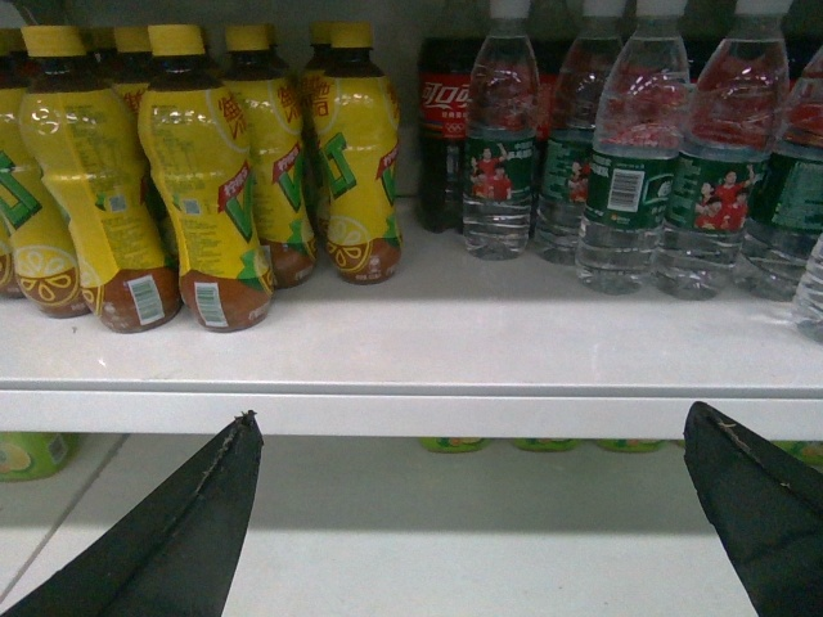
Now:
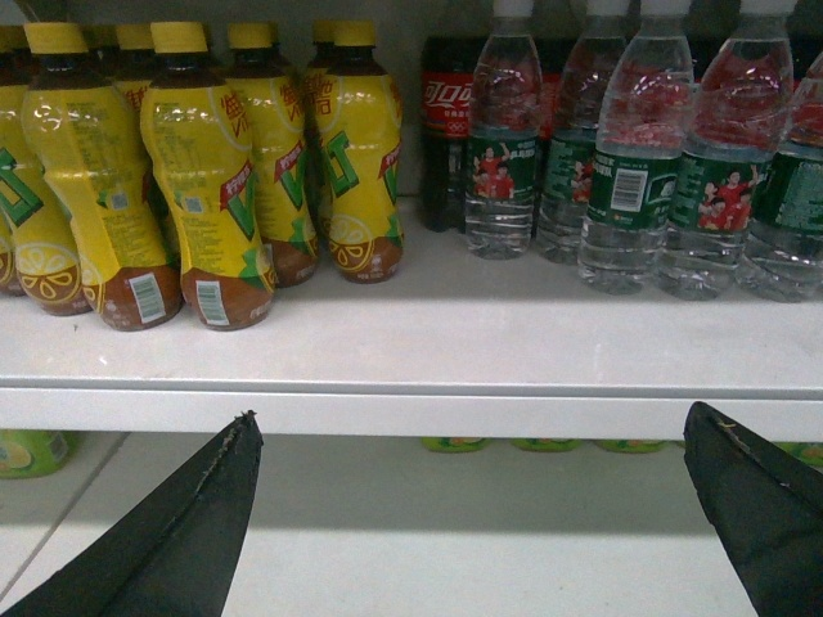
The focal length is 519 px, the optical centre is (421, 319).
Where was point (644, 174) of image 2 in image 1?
[641, 174]
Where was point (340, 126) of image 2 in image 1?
[337, 128]
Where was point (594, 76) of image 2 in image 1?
[591, 77]
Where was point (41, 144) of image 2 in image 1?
[39, 147]
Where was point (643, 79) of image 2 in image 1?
[639, 79]
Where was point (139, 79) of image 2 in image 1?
[137, 81]
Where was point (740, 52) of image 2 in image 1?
[735, 52]
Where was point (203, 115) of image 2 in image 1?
[201, 117]
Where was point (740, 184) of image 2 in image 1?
[736, 184]
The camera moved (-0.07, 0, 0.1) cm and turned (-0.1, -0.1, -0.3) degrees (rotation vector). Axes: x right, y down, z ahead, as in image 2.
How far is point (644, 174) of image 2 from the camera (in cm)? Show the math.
Same point in image 1: (641, 174)
Lens distortion: small
Without the rotation = (641, 174) rotated by (0.1, 0.1, 0.3) degrees = (643, 174)
Disparity in x = 643 - 644 = -1 px, too small to triangulate
Depth ~ 38.2 cm
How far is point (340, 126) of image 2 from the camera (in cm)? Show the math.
Same point in image 1: (337, 128)
Lens distortion: small
Without the rotation = (337, 128) rotated by (0.1, 0.1, 0.3) degrees = (339, 127)
Disparity in x = 339 - 340 = -1 px, too small to triangulate
Depth ~ 38.3 cm
